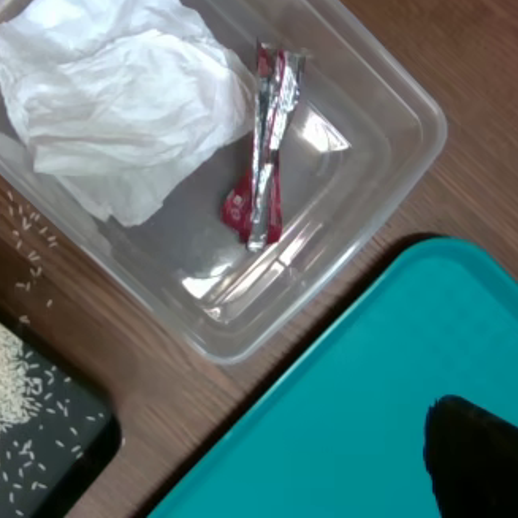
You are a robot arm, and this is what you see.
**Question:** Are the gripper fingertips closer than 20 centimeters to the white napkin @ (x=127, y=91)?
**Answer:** No.

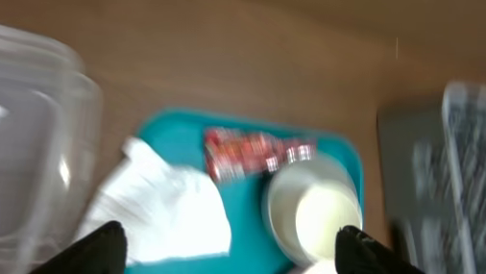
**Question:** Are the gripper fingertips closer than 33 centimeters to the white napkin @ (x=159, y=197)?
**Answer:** Yes.

